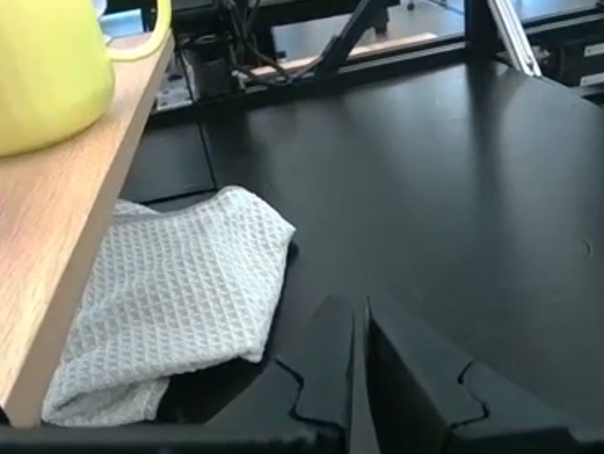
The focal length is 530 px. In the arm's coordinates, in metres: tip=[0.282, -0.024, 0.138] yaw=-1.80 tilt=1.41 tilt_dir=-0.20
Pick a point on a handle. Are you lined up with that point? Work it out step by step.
Handle: at (121, 54)
Going straight down, the gripper lands: below the picture
Error right in the picture ≈ -0.097 m
Error up in the picture ≈ 0.174 m
Picture right, in the arm's axes = (cos(yaw), sin(yaw)) = (cos(-1.80), sin(-1.80)) = (-0.227, -0.974)
Picture up, in the arm's axes = (-sin(yaw), cos(yaw)) = (0.974, -0.227)
Move = error right × picture right + error up × picture up = -0.097 × (-0.227, -0.974) + 0.174 × (0.974, -0.227) = (0.191, 0.055) m
New position = tip + move = (0.282, -0.024) + (0.191, 0.055) = (0.473, 0.031) m
Distance to move = √(0.191² + 0.055²) = 0.199 m
Lined up (within 0.02 m)? 0.199 ≥ 0.02, so no
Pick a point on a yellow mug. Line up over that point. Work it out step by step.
Yellow mug: at (38, 54)
Going straight down, the gripper lands: below the picture
Error right in the picture ≈ -0.108 m
Error up in the picture ≈ 0.122 m
Picture right, in the arm's axes = (cos(yaw), sin(yaw)) = (cos(-1.80), sin(-1.80)) = (-0.227, -0.974)
Picture up, in the arm's axes = (-sin(yaw), cos(yaw)) = (0.974, -0.227)
Move = error right × picture right + error up × picture up = -0.108 × (-0.227, -0.974) + 0.122 × (0.974, -0.227) = (0.143, 0.077) m
New position = tip + move = (0.282, -0.024) + (0.143, 0.077) = (0.425, 0.053) m
Distance to move = √(0.143² + 0.077²) = 0.162 m
Lined up to begin with (within 0.02 m)? 0.162 ≥ 0.02, so no
